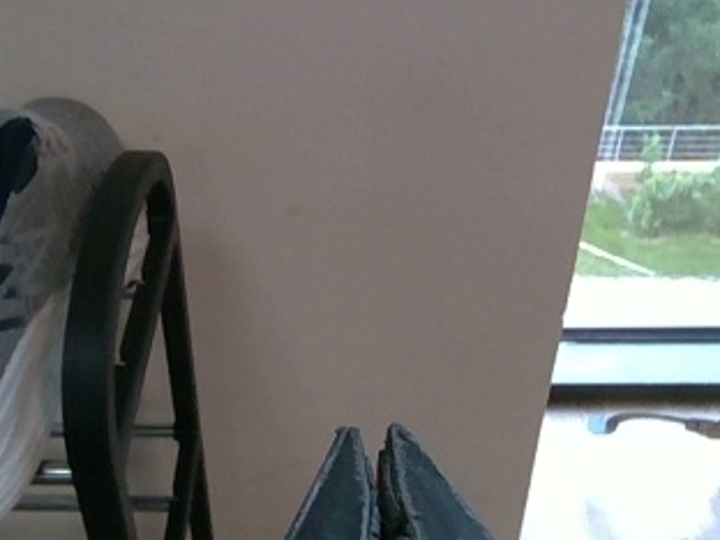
* **farther from viewpoint the spot at [93, 241] vs the spot at [522, 206]:** the spot at [522, 206]
* **nearer the camera, the spot at [185, 81] or the spot at [26, 303]:** the spot at [26, 303]
* **Euclidean distance the spot at [93, 241] to the spot at [109, 471]:** 9cm
* **the spot at [51, 158] depth from viewpoint:** 35cm
* **farther of the spot at [109, 471] and the spot at [550, 268]:** the spot at [550, 268]
* **Distance (the spot at [51, 158], the spot at [522, 206]):** 27cm
* **distance the spot at [185, 81] to the spot at [26, 303]:** 19cm
